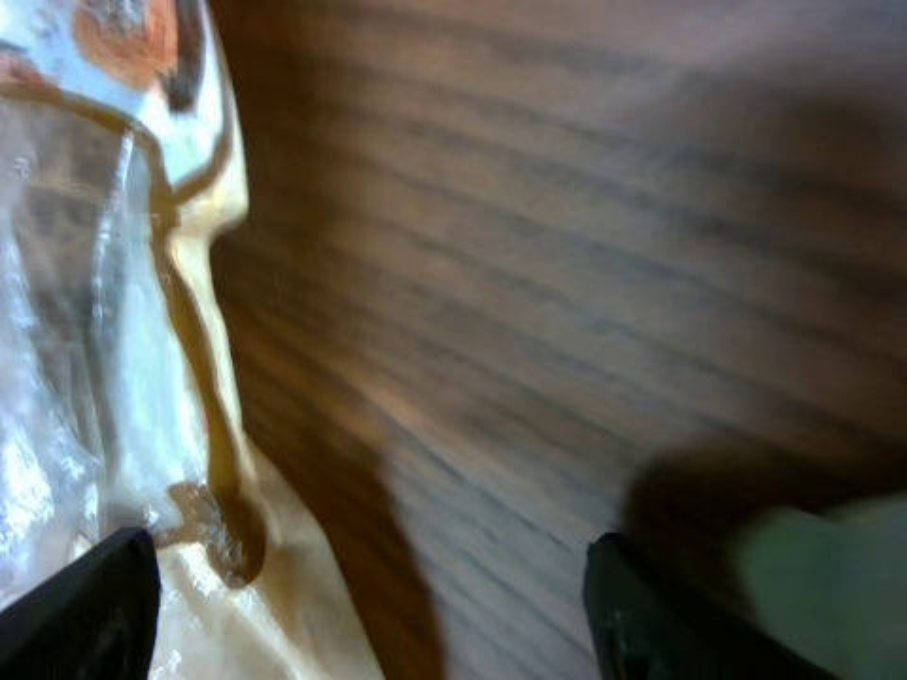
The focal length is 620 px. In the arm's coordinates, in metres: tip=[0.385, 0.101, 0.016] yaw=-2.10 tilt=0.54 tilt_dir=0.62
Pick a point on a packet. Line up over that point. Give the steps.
Packet: at (50, 116)
Where the gripper would land: (444, 502)
Offset right in the image ≈ -0.077 m
Offset up in the image ≈ 0.070 m
Image right, in the arm's axes = (cos(yaw), sin(yaw)) = (cos(-2.10), sin(-2.10)) = (-0.505, -0.863)
Image up, in the arm's axes = (-sin(yaw), cos(yaw)) = (0.863, -0.505)
Move = offset right * image right + offset up * image up = -0.077 * (-0.505, -0.863) + 0.070 * (0.863, -0.505) = (0.099, 0.031) m
Target = tip + move = (0.385, 0.101) + (0.099, 0.031) = (0.484, 0.132) m
Length of the move = sqrt(0.099^2 + 0.031^2) = 0.104 m
Lined up before moving (within 0.02 m)? 0.104 >= 0.02, so no
